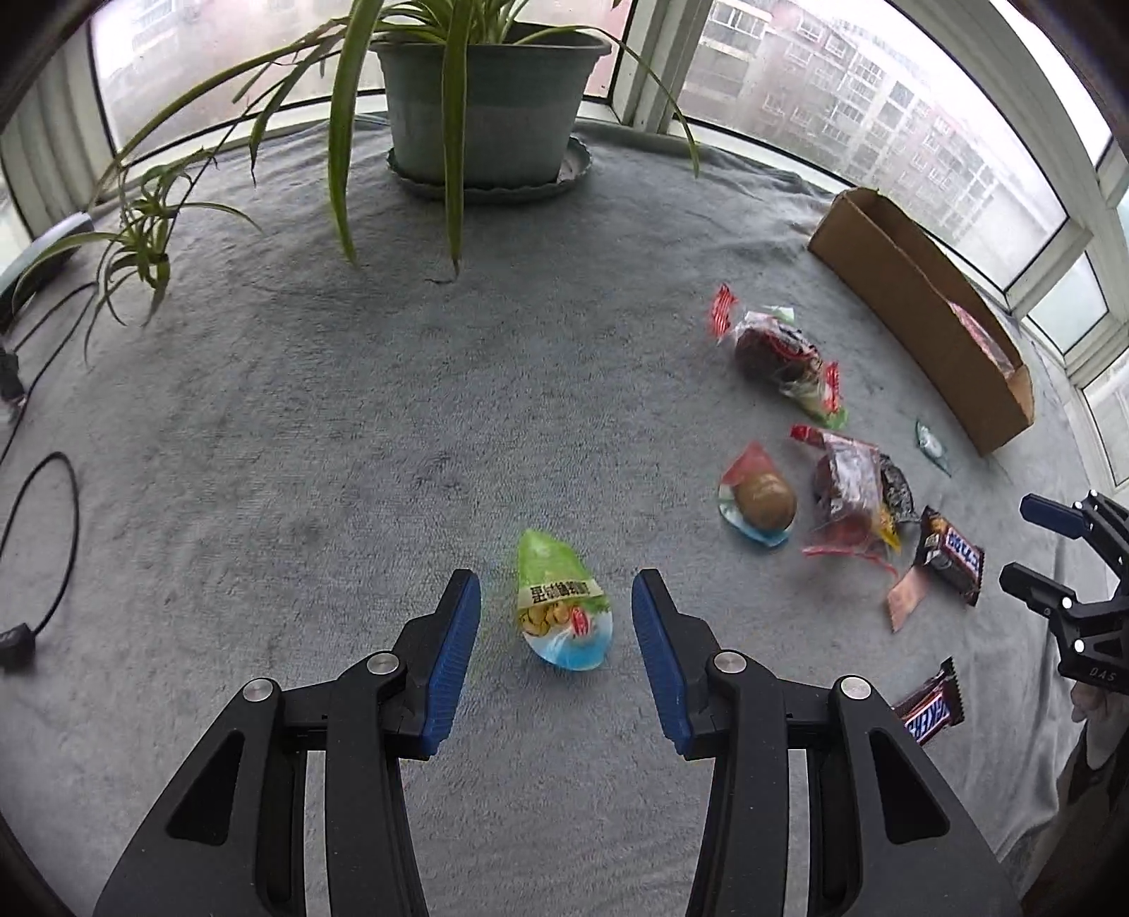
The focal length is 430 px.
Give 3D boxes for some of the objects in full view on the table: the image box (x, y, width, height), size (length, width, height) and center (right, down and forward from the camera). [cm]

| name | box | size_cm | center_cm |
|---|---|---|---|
| clear plastic snack bag | [517, 529, 95, 142] | [4.8, 3.0, 2.3] | [-0.2, 4.6, 13.6] |

